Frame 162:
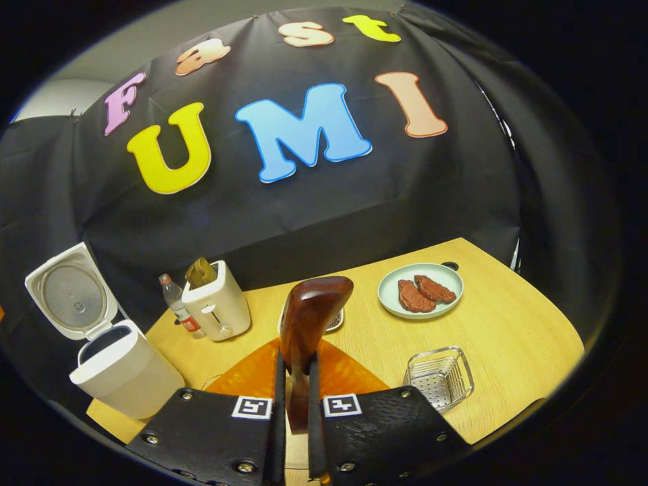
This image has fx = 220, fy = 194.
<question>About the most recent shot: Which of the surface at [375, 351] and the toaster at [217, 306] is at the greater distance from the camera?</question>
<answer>The toaster at [217, 306].</answer>
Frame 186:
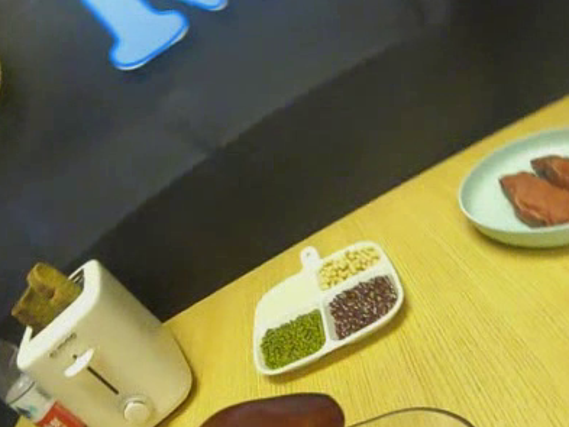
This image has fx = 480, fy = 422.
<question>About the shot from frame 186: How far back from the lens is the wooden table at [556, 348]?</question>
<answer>The wooden table at [556, 348] sits about 26.3 centimeters away.</answer>
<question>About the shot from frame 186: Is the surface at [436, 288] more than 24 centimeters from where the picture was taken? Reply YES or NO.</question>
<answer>YES</answer>
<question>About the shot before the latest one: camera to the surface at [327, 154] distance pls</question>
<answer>It's about 57.4 centimeters away.</answer>
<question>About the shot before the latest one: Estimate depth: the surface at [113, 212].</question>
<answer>Roughly 53.3 centimeters from the viewpoint.</answer>
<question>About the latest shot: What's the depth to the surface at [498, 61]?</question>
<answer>56.9 centimeters, roughly.</answer>
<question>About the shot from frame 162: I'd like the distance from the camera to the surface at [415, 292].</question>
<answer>I'd estimate 45.3 centimeters.</answer>
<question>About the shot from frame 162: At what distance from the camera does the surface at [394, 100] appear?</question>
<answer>50.4 centimeters from the camera.</answer>
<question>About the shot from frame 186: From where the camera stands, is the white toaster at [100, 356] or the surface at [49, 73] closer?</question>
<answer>That would be the white toaster at [100, 356].</answer>
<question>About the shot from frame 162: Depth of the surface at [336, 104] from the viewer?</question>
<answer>Maybe 51.6 centimeters.</answer>
